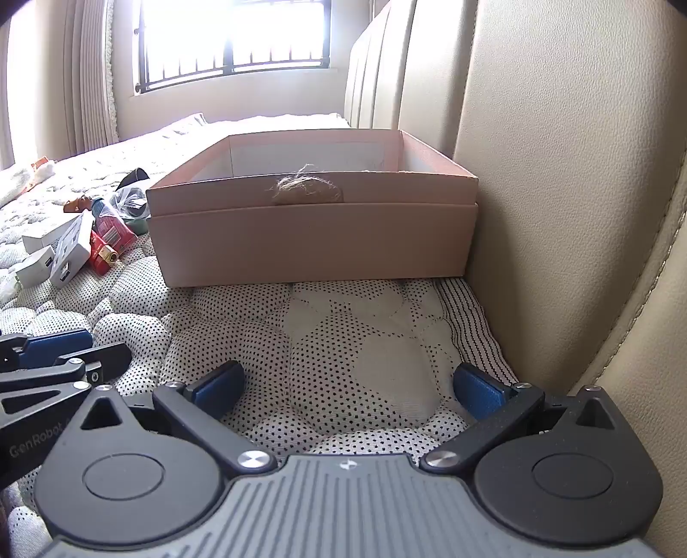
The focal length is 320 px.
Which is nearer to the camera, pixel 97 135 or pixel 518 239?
pixel 518 239

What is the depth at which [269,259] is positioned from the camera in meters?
0.184

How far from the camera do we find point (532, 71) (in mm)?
111

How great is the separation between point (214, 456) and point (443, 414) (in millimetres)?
98

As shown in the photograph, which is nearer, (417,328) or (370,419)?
(370,419)

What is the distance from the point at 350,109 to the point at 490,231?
876mm

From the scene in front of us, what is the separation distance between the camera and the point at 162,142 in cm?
74.3

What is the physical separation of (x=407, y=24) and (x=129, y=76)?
2273 millimetres

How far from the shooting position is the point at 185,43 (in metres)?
1.457

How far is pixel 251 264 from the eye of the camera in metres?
0.184

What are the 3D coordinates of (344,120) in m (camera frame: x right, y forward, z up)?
(-0.014, 0.942, 0.549)

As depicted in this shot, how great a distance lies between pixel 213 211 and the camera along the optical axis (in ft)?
0.532

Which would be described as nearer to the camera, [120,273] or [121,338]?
[121,338]

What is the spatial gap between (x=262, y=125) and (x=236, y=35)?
138.3cm

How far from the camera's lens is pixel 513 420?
0.067 meters

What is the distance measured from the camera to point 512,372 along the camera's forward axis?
13.8 centimetres

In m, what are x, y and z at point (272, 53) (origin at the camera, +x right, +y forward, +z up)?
(-0.493, 1.614, 1.516)

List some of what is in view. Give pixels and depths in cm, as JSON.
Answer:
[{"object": "padded beige headboard", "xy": [558, 172], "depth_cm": 10.7}]
